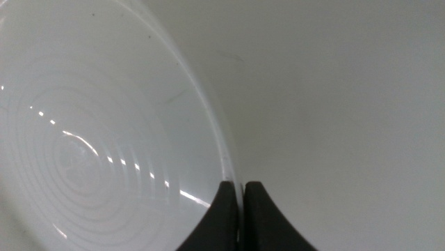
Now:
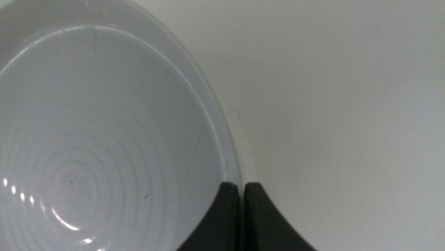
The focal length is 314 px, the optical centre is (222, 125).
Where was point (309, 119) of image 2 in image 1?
[327, 75]
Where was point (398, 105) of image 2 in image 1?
[440, 53]
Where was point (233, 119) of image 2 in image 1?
[238, 79]
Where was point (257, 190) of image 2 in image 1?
on the gripper
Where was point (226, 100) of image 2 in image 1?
[228, 57]
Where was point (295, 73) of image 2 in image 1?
[310, 18]
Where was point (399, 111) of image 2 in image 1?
[440, 61]
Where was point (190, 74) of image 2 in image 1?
[183, 29]
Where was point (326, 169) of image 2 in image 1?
[346, 133]
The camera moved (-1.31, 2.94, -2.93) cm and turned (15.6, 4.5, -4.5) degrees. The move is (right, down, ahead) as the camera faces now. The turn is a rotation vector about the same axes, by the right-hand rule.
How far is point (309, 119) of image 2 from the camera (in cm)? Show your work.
Same point in image 1: (327, 75)
Lens distortion: small
Corrected for the turn = (327, 75) rotated by (-15.6, -4.5, 4.5) degrees = (300, 168)
Parallax in y = 168 − 119 = 49 px
Pixels from centre = 168 − 125 = 43 px
Depth = (focal length × move down − pixels from centre × move ahead) ÷ parallax = (314 × 2.94 − 43 × (-2.93)) ÷ 49 = (923.16 − (-125.99)) ÷ 49 = 1049.15 ÷ 49 = 21.4 cm
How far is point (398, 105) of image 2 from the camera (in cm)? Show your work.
Same point in image 1: (440, 53)
Lens distortion: small
Corrected for the turn = (440, 53) rotated by (-15.6, -4.5, 4.5) degrees = (403, 156)
Parallax in y = 156 − 105 = 51 px
Pixels from centre = 156 − 125 = 31 px
Depth = (focal length × move down − pixels from centre × move ahead) ÷ parallax = (314 × 2.94 − 31 × (-2.93)) ÷ 51 = (923.16 − (-90.83)) ÷ 51 = 1013.99 ÷ 51 = 19.9 cm
